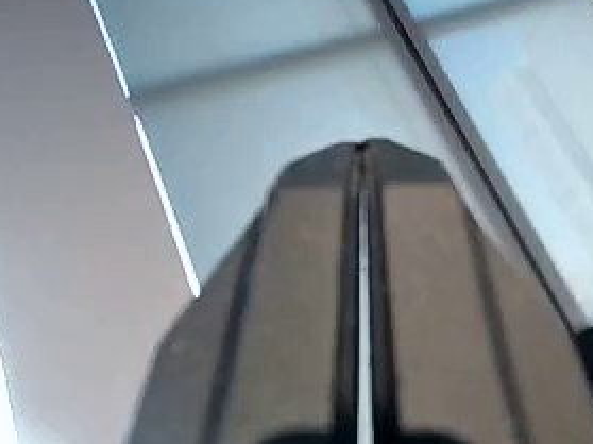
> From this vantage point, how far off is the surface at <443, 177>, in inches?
Looks like 3.0 in.
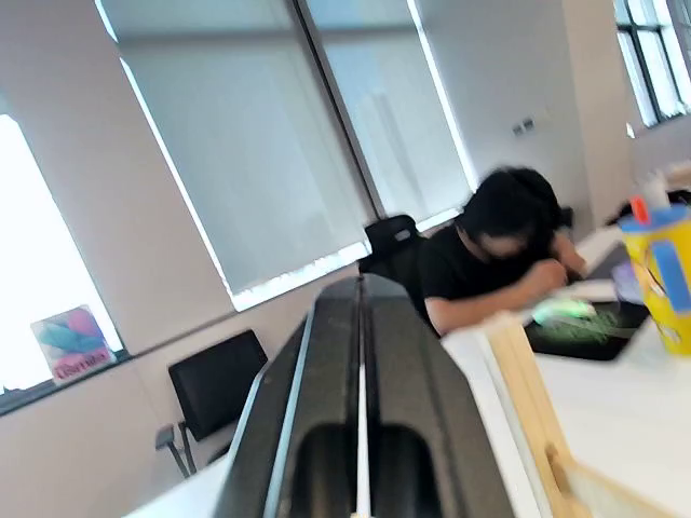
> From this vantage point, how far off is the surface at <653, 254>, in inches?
Looks like 18.3 in.
